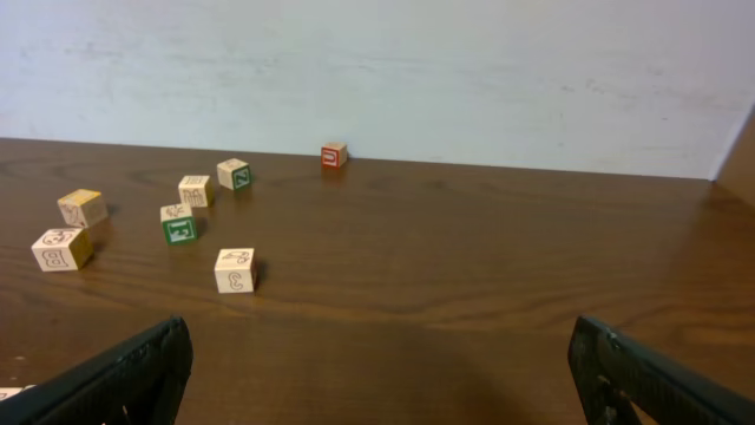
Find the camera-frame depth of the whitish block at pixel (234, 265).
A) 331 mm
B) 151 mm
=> A)
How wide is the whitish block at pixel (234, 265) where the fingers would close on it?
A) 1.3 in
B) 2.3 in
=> A)
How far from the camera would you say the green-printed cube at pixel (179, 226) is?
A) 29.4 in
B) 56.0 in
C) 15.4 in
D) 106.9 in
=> C)
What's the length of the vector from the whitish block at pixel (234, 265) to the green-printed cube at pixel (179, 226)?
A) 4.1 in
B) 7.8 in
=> A)
